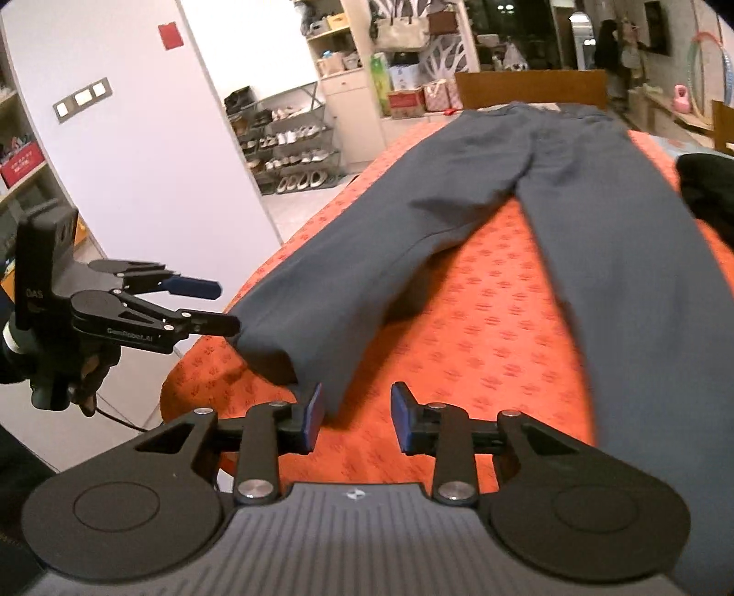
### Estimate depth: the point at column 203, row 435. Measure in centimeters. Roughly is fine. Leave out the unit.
7

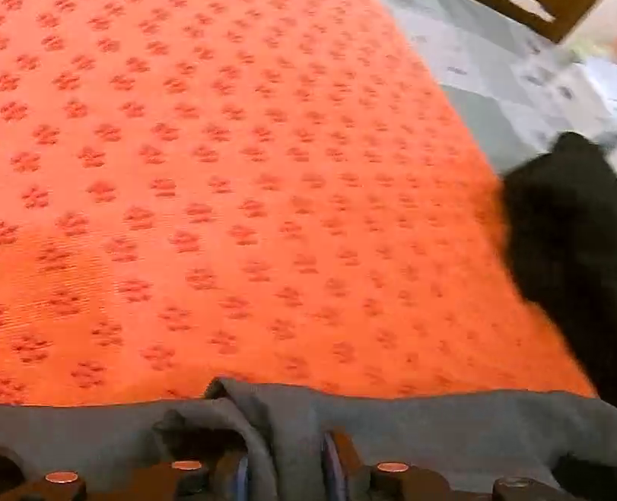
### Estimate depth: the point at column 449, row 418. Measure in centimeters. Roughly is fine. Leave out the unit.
20

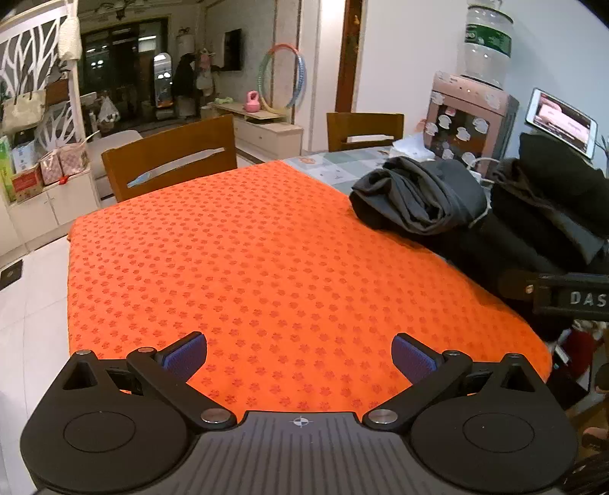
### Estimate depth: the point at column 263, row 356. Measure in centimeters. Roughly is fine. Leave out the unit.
29

